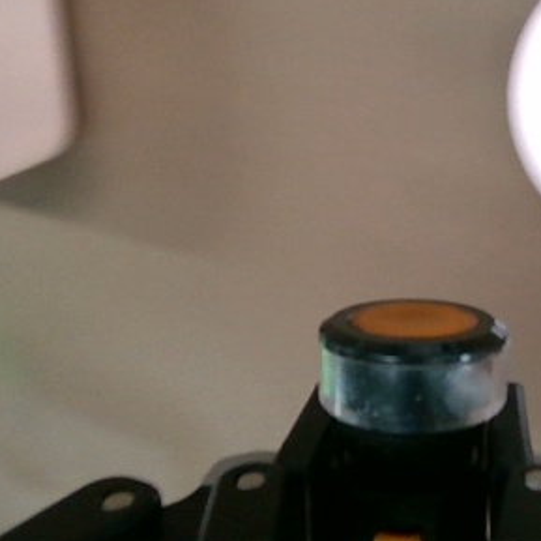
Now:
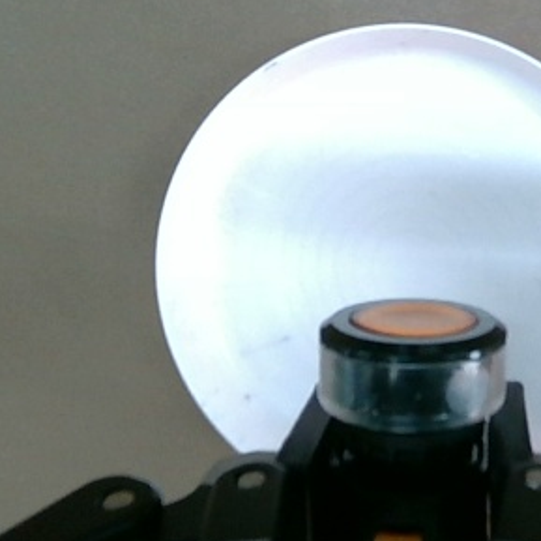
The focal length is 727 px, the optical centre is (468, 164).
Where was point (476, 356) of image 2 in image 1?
moved
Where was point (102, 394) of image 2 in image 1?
[471, 169]
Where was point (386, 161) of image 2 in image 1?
out of view
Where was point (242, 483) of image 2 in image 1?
on the gripper
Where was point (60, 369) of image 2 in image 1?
[447, 152]
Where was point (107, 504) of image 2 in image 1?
on the gripper
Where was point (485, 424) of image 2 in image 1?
on the gripper
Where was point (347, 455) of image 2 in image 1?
on the gripper
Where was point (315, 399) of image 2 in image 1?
on the gripper
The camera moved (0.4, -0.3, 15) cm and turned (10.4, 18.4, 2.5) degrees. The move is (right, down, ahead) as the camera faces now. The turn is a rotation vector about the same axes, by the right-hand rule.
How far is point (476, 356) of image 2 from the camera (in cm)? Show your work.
Same point in image 1: it moved, so can't triangulate
Depth ≈ 13.7 cm
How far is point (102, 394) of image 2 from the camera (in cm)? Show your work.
Same point in image 1: (471, 169)
Lens distortion: small
Corrected for the turn = (471, 169) rotated by (-10.4, -18.4, -2.5) degrees = (230, 313)
Disparity in x = 230 - 102 = 128 px
Pixels from centre = 230 - 468 = -238 px
Depth = (focal length * move right - pixels from centre * move ahead) / disparity = (727 * 0.4 - (-238) * 15) / 128 = (290.8 - (-3570)) / 128 = 3860.8 / 128 = 30.2 cm
